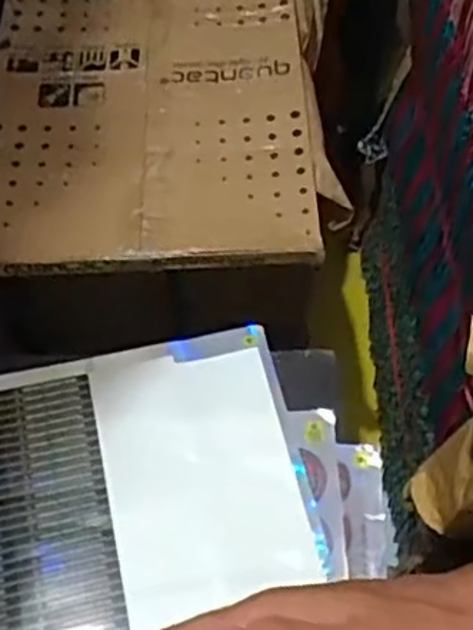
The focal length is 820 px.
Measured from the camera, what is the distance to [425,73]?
1.181 m

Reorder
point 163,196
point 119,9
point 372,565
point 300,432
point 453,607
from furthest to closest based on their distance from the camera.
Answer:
point 119,9 > point 163,196 > point 300,432 > point 372,565 > point 453,607

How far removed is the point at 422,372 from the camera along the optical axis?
1.174 meters

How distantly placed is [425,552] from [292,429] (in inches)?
25.42

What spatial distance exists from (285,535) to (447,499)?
38.4cm

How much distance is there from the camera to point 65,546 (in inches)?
25.40

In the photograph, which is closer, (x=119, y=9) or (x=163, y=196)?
(x=163, y=196)

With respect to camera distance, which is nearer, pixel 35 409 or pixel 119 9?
pixel 35 409

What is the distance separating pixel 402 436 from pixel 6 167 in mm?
787

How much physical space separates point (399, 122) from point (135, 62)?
592mm

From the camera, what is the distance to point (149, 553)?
0.649 metres

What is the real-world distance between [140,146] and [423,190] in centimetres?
54.9

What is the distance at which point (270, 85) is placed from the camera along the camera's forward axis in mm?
847

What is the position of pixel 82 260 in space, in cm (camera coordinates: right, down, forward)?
(-13.9, -5.0, 74.2)

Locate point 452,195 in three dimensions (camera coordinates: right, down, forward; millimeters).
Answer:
(273, -152, 1018)

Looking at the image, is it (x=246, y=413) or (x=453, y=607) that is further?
(x=246, y=413)

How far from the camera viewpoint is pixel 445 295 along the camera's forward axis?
3.434 feet

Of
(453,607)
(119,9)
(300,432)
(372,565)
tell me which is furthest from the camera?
(119,9)

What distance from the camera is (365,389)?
1541 mm

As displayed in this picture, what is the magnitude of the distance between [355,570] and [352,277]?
1.086 metres

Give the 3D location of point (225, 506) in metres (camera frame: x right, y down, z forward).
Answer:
(-0.009, 0.155, 0.675)

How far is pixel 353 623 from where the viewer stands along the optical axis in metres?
0.295

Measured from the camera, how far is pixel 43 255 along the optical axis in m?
0.743
